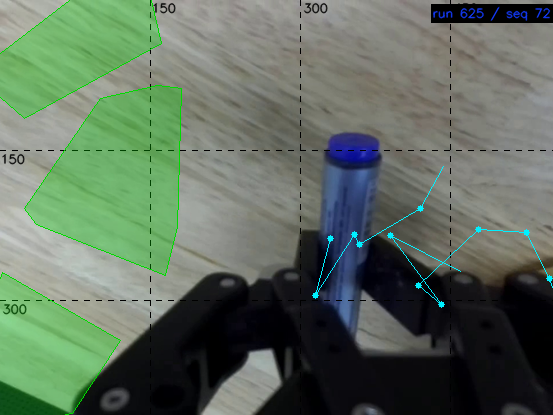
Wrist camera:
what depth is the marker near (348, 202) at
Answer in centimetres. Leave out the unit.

13.8

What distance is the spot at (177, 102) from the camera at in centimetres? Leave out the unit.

17.8

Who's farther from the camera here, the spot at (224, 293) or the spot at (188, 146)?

spot at (188, 146)

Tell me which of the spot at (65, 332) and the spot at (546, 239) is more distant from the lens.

spot at (65, 332)

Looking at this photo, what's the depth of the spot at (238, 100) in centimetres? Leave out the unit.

17.4

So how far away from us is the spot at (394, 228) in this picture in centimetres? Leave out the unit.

19.1

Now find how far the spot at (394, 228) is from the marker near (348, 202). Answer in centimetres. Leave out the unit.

6.2

